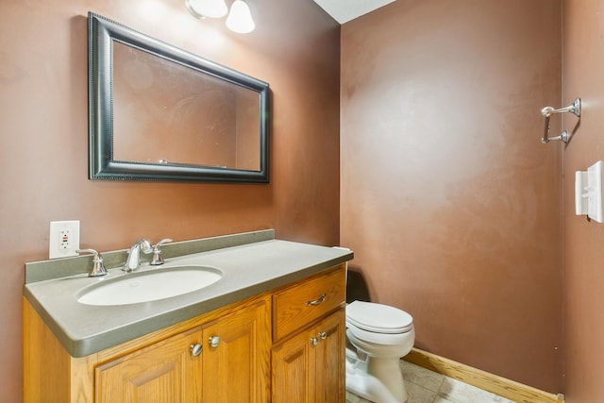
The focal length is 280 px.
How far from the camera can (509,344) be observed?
5.34ft

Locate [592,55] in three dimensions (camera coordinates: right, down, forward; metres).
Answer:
(0.83, -0.42, 0.81)

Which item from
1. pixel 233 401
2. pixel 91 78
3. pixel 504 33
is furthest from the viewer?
pixel 504 33

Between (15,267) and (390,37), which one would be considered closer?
(15,267)

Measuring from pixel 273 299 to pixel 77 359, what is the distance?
1.75ft

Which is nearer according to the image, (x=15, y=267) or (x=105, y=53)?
(x=15, y=267)

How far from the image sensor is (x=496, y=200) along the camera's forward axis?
65.0 inches

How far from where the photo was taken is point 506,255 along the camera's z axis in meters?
1.63

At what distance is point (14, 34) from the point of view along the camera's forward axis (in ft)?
2.88

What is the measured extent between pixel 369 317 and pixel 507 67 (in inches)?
64.2

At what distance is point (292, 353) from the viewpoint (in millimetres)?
1052

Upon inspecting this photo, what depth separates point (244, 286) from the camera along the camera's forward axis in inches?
33.5

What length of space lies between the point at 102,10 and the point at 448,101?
1831 millimetres

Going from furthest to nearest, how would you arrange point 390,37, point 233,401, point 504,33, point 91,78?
point 390,37, point 504,33, point 91,78, point 233,401

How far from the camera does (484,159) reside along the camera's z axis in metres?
1.68

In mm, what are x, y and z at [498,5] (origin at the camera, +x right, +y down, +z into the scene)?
(1139, -1136, 1638)

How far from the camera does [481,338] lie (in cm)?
171

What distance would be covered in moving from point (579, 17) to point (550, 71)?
0.62 m

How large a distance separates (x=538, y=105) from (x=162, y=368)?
2.04 metres

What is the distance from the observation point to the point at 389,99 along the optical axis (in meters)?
2.04

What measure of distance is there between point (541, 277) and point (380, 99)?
1470mm

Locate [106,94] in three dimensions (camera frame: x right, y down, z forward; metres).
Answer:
(-0.72, -0.39, 1.04)

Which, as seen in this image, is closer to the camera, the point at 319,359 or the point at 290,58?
the point at 319,359
